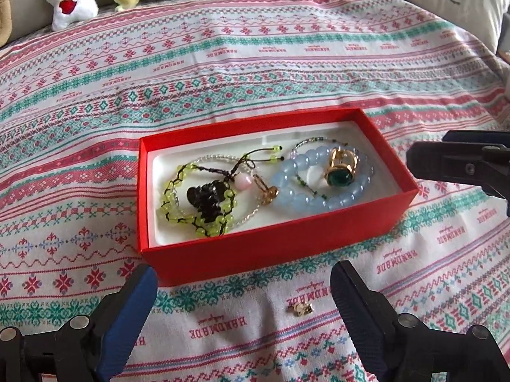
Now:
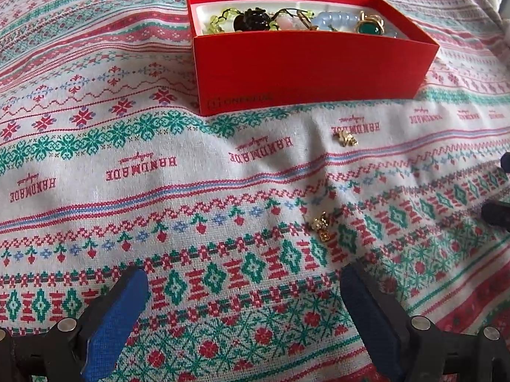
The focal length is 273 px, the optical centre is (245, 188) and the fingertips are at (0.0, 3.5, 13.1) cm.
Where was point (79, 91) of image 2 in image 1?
[57, 253]
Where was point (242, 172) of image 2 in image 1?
[201, 346]
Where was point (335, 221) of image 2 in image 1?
out of view
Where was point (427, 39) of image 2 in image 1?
[404, 182]
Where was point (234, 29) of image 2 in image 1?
[188, 203]
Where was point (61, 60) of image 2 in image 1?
[37, 202]
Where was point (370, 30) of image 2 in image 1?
[340, 178]
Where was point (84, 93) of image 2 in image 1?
[61, 256]
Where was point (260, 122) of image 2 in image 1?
[217, 300]
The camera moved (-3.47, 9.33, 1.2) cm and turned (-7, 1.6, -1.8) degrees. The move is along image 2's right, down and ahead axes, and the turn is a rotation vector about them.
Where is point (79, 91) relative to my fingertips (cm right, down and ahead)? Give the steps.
In image 1: (57, 253)
Lens distortion: too large to triangulate
Depth by eye ≈ 15.8 cm
Right of the camera ≈ -11.7 cm
Down from the camera ≈ -6.9 cm
Offset = (right, down, depth) - fingertips = (-11.7, -6.9, 15.8) - (0.0, 3.5, 13.1) = (-11.7, -10.4, 2.7) cm
Between the fingers? no
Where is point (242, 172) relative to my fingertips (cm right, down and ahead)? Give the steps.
In image 1: (201, 346)
Lens distortion: too large to triangulate
Depth by eye ≈ 15.1 cm
Right of the camera = (x - centre x) · depth / focal length = (242 - 245) · 15.1 / 273 = -0.2 cm
Down from the camera = (y - centre y) · depth / focal length = (172 - 188) · 15.1 / 273 = -0.9 cm
Offset = (right, down, depth) - fingertips = (-0.2, -0.9, 15.1) - (0.0, 3.5, 13.1) = (-0.2, -4.4, 2.0) cm
Between the fingers? no
